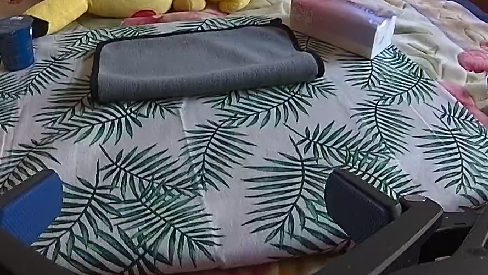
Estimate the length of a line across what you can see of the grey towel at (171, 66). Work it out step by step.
Actual size ≈ 29.0 cm
Opposite edges: (90, 76), (303, 50)
Size in the image = √((303 − 90)² + (76 − 50)²) = 215 px
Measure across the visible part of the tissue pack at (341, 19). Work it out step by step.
Actual size ≈ 7.4 cm
Opposite edges: (333, 46), (348, 0)
Size in the image = √((348 − 333)² + (46 − 0)²) = 48 px
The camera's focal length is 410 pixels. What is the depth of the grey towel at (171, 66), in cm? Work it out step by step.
Distance = focal length × actual size ÷ size in the image = 410 × 29.0 ÷ 215 = 55.3 cm
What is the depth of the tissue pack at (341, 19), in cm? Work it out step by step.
Distance = focal length × actual size ÷ size in the image = 410 × 7.4 ÷ 48 = 63.2 cm
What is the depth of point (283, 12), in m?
0.773
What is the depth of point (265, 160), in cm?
39.0
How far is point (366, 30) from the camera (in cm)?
55.4
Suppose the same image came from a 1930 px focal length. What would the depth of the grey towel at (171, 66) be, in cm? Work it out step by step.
Distance = focal length × actual size ÷ size in the image = 1930 × 29.0 ÷ 215 = 260.3 cm
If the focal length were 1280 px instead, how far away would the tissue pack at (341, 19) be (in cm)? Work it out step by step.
Distance = focal length × actual size ÷ size in the image = 1280 × 7.4 ÷ 48 = 197.3 cm
